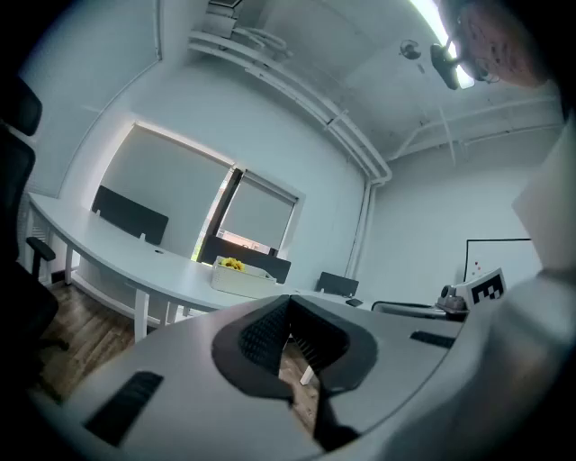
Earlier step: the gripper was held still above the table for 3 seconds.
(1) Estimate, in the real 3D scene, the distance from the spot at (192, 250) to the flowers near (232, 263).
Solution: 0.616 meters
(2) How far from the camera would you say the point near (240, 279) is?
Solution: 0.699 meters
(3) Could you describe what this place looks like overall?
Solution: It looks like a bright office with pale walls, exposed pipes along the ceiling and white desks with dark screens or panels on them. The view is a round, wide-angle one, with a dark gripper in front over a pale tabletop. A dark chair stands at the left, and blinds cover the windows.
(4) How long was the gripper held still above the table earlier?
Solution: 3 seconds
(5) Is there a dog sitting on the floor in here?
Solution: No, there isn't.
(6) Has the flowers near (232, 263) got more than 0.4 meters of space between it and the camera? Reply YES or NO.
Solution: YES
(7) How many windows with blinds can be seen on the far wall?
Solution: There are two windows with blinds.
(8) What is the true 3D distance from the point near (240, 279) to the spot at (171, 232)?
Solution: 0.855 meters
